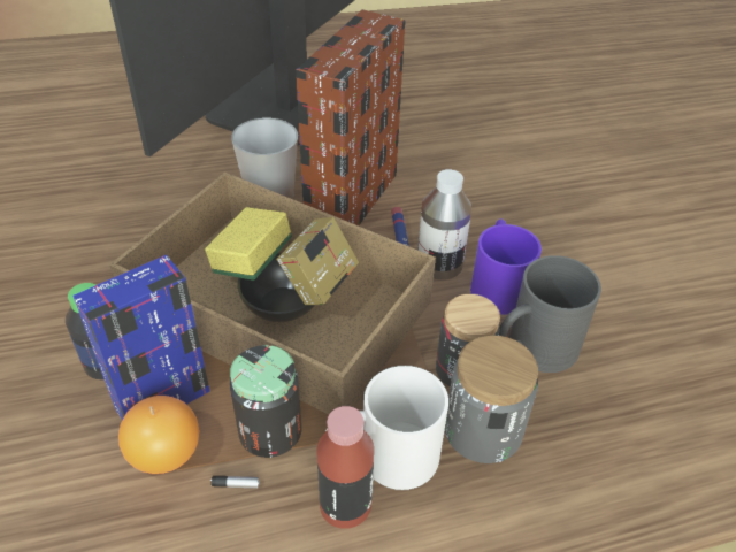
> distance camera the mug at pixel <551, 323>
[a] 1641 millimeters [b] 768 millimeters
[b]
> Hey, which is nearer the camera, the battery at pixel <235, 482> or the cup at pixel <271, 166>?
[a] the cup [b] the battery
[b]
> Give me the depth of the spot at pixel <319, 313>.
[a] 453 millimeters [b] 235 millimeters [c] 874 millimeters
[c]
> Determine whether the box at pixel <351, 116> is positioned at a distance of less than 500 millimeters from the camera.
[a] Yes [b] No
[b]
